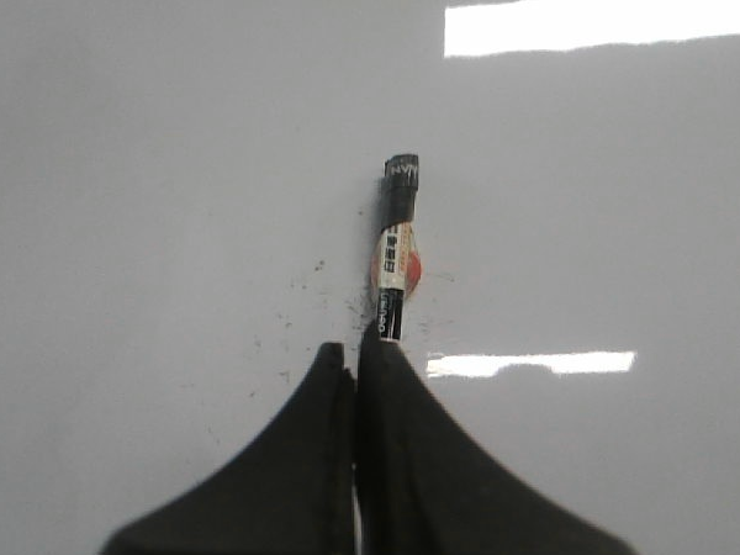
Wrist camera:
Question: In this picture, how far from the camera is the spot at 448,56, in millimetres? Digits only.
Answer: 393

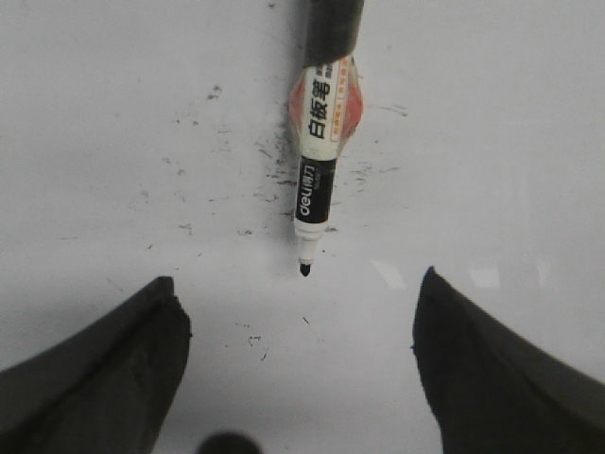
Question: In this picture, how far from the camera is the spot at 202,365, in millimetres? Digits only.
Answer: 258

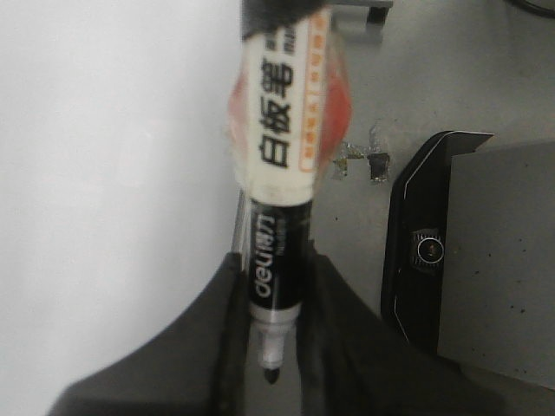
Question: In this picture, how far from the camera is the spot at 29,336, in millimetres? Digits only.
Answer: 258

